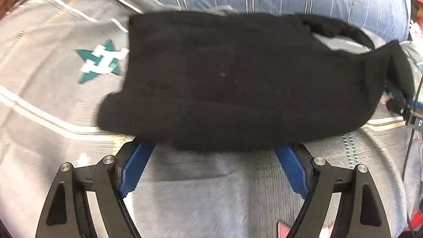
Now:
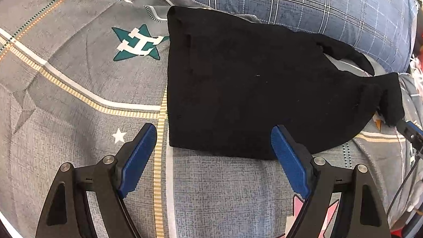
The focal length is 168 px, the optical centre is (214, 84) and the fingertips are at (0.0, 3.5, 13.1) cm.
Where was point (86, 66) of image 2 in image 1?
[53, 94]
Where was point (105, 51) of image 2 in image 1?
[70, 76]
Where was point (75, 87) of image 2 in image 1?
[45, 117]
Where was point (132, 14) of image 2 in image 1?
[95, 31]
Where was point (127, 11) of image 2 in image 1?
[89, 30]
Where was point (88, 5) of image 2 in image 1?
[51, 32]
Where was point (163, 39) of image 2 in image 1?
[128, 52]
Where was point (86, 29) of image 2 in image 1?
[51, 57]
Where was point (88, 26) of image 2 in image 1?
[53, 54]
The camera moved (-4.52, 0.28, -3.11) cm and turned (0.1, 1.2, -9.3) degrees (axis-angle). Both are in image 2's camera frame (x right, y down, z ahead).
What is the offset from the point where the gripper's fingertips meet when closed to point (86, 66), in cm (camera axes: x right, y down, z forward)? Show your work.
In image 1: (53, 94)
Lens distortion: too large to triangulate
Depth ≈ 16.4 cm
Right of the camera ≈ -15.8 cm
Down from the camera ≈ -2.3 cm
Offset = (right, down, depth) - fingertips = (-15.8, -2.3, 16.4) - (0.0, 3.5, 13.1) = (-15.8, -5.8, 3.3) cm
Would closing now pinch that exact spot? no
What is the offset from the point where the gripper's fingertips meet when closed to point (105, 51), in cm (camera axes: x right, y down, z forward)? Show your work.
In image 1: (70, 76)
Lens distortion: too large to triangulate
Depth ≈ 19.6 cm
Right of the camera ≈ -15.2 cm
Down from the camera ≈ -4.6 cm
Offset = (right, down, depth) - fingertips = (-15.2, -4.6, 19.6) - (0.0, 3.5, 13.1) = (-15.2, -8.1, 6.5) cm
Would closing now pinch that exact spot? no
